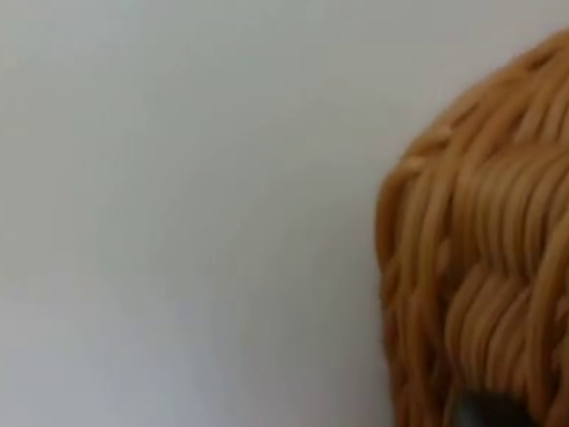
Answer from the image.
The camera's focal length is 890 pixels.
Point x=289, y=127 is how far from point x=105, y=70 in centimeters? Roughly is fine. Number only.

3

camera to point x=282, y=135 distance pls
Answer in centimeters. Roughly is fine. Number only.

14

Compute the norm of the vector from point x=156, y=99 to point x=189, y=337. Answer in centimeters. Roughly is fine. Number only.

4

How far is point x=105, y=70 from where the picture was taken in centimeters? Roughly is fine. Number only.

12

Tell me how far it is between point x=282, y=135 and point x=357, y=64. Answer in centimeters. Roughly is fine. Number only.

2

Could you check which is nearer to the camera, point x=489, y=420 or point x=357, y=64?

point x=489, y=420

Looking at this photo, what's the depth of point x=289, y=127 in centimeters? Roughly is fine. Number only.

14

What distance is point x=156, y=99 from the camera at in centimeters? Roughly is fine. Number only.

13

